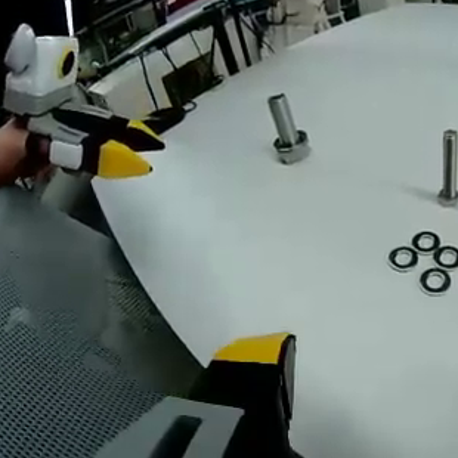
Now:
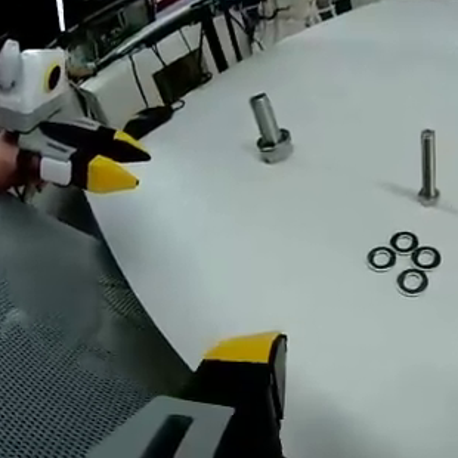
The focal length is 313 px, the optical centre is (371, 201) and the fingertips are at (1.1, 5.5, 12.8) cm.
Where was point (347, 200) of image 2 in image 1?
[366, 201]
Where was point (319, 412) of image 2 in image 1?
[328, 412]
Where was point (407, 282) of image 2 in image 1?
[430, 282]
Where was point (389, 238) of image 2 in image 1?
[410, 238]
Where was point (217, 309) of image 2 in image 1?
[230, 308]
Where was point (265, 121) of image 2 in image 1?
[282, 122]
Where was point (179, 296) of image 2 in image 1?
[191, 294]
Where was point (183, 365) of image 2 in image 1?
[195, 362]
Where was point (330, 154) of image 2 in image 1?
[347, 156]
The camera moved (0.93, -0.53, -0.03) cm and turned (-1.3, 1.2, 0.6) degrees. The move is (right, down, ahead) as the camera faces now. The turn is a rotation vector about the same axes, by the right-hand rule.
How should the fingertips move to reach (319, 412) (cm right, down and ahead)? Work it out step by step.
Match in image 1: (328, 412)
Lens distortion: too large to triangulate
Estimated depth ≈ 13.8 cm
Right of the camera ≈ -2.8 cm
Down from the camera ≈ 11.3 cm
From the fingertips = (right, down, depth) − fingertips = (-2.8, 11.3, 13.8) − (1.1, 5.5, 12.8) = (-3.9, 5.8, 1.0) cm
Would closing now pinch that exact spot? no
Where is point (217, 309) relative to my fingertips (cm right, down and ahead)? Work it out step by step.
Match in image 1: (230, 308)
Lens distortion: too large to triangulate
Estimated depth ≈ 19.2 cm
Right of the camera ≈ -10.8 cm
Down from the camera ≈ 7.6 cm
From the fingertips = (right, down, depth) − fingertips = (-10.8, 7.6, 19.2) − (1.1, 5.5, 12.8) = (-11.9, 2.1, 6.4) cm
Would closing now pinch that exact spot? no
